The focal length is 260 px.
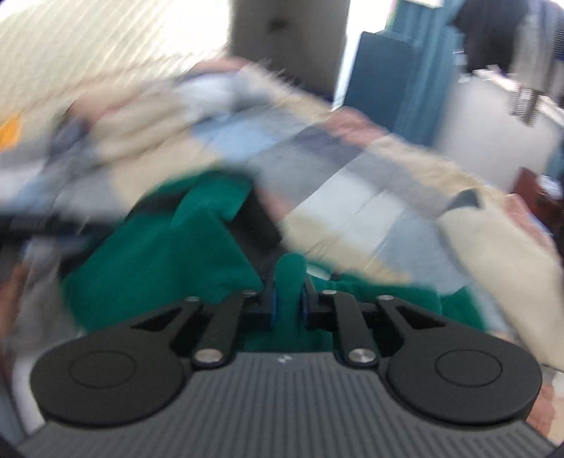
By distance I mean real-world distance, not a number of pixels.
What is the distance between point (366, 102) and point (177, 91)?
1108mm

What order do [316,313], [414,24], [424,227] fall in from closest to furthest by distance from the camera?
[316,313], [424,227], [414,24]

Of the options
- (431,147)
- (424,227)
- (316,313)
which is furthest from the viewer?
(431,147)

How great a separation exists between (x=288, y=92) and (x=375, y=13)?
1196mm

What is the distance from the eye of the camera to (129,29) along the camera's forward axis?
0.59 metres

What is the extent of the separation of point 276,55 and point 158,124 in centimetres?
122.7

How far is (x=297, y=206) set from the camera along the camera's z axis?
49.0 cm

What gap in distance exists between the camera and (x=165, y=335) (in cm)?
6.2

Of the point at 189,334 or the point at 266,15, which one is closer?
the point at 189,334

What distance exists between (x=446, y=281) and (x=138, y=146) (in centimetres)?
70.2

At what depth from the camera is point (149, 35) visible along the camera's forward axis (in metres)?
0.68

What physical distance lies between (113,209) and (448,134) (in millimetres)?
2484

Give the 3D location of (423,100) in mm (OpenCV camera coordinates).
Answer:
(1158, -1036, 1818)

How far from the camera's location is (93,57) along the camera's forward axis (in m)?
0.54

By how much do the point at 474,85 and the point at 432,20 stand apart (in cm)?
65.6

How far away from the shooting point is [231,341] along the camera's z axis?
0.211ft

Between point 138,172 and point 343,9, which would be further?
point 343,9

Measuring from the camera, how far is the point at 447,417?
0.03 meters

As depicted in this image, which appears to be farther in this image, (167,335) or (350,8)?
(350,8)

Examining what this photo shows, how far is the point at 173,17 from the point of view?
71.3cm

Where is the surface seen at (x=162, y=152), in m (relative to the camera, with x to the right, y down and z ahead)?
(-0.306, -0.172, 0.574)

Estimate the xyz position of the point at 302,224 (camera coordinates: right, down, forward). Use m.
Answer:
(0.028, 0.003, 0.455)

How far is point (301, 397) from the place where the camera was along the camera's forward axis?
1.77 inches
